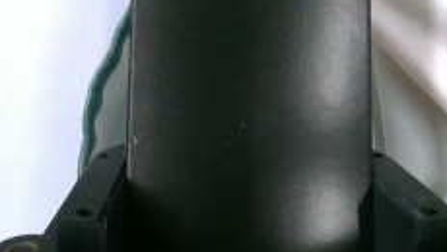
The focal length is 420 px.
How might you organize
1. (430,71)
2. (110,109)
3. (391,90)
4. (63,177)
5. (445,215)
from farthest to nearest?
(63,177) → (391,90) → (430,71) → (110,109) → (445,215)

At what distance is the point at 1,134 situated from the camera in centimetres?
31.2

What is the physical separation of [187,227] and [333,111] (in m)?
0.038

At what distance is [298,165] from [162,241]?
0.031 meters

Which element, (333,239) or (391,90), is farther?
(391,90)

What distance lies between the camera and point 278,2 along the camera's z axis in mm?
91

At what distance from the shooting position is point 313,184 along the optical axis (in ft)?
0.280

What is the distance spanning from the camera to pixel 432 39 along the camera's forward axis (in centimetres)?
19.6

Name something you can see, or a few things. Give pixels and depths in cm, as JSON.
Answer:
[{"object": "dark cylinder", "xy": [251, 113], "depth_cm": 8.8}]

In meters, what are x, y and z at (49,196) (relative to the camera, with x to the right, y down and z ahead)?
(-0.126, 0.051, 0.292)

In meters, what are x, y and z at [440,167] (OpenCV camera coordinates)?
(0.105, 0.021, 0.213)

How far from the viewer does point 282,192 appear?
8.5cm

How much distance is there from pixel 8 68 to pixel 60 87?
0.179ft

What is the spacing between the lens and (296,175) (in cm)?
8.6

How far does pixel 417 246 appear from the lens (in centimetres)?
7.2

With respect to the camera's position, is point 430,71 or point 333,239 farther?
point 430,71

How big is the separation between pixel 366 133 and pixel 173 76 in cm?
4.1

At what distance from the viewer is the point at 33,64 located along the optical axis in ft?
1.013
